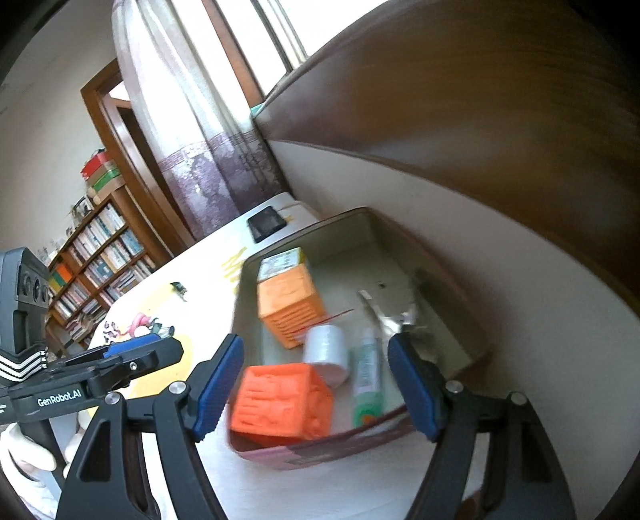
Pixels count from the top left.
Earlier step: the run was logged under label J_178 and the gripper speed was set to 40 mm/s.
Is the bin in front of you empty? No, the bin has several items in it.
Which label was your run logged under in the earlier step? The run was logged under label J_178.
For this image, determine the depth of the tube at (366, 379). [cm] 17
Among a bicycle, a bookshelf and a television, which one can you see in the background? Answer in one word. Bookshelf
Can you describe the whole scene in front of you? A bin holding orange blocks, a white cylinder, a tube with a green cap and some metallic items sits on a white table, with a black gripper with blue pads reaching towards it. A dark phone-like object and some small colourful items lie on the table outside the bin. In the background are a patterned curtain, a wooden door frame and a bookshelf full of books.
